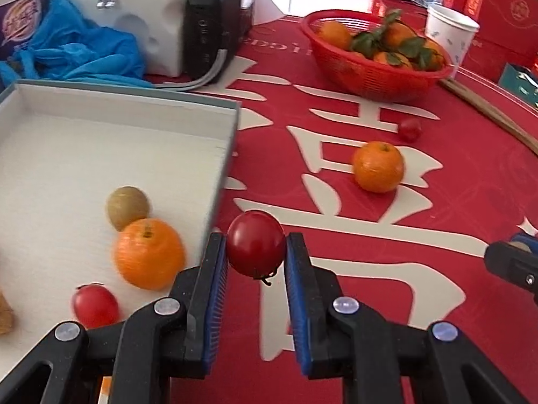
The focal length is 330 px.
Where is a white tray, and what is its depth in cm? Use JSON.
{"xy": [39, 165], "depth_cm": 20.9}
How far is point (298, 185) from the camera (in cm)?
22.1
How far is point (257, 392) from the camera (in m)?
0.123
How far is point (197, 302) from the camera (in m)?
0.081
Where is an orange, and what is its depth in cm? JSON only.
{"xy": [147, 250], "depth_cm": 14.1}
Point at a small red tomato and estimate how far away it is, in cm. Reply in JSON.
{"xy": [254, 236], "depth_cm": 11.0}
